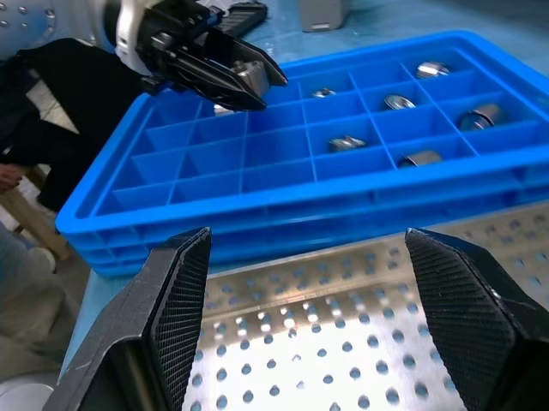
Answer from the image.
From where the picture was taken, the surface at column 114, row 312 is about 6 cm away.
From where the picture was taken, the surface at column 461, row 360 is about 7 cm away.
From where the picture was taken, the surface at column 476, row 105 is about 26 cm away.
